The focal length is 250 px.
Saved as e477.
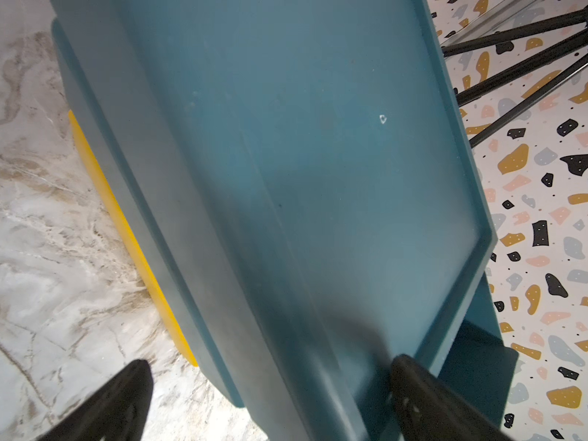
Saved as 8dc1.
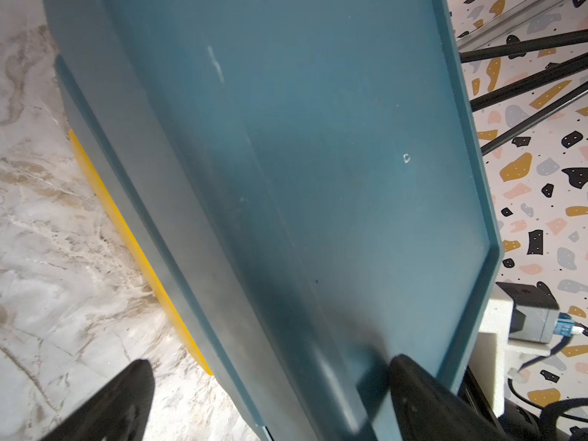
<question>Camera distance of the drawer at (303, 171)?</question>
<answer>Around 7.4 cm.</answer>
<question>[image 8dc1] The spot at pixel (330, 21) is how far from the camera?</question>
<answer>Around 8.8 cm.</answer>
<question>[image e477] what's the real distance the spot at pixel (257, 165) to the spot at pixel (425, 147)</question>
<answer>Around 11.5 cm.</answer>
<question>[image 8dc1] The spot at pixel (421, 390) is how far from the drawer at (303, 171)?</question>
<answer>Around 7.0 cm.</answer>
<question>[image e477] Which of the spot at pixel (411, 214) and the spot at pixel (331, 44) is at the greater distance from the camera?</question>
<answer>The spot at pixel (411, 214).</answer>
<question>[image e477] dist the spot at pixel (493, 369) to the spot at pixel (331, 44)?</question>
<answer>Around 23.9 cm.</answer>
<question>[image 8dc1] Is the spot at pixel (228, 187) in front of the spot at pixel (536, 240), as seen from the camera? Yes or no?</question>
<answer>Yes.</answer>
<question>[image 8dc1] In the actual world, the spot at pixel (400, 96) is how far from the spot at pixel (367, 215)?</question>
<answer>Around 6.1 cm.</answer>
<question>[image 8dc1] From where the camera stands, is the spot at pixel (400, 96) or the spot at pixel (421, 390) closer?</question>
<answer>The spot at pixel (421, 390).</answer>
